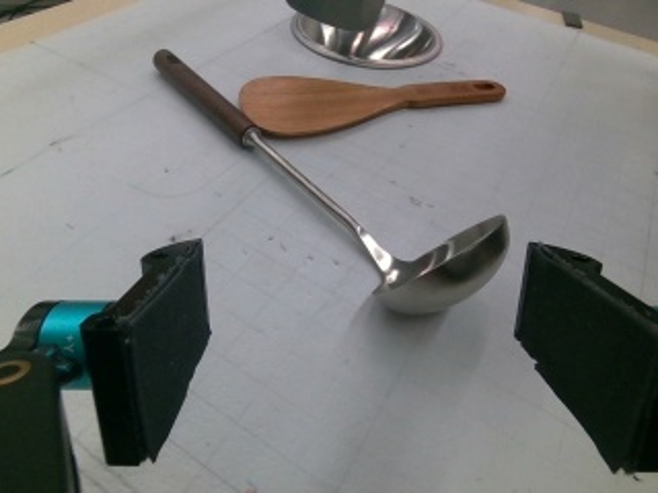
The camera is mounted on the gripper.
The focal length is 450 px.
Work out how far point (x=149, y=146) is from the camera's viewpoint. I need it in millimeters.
290 millimeters
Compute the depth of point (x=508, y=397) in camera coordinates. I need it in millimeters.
202 millimeters
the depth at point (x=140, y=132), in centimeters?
29.8 centimeters
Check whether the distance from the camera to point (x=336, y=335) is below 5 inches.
No
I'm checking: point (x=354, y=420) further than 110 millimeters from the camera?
Yes
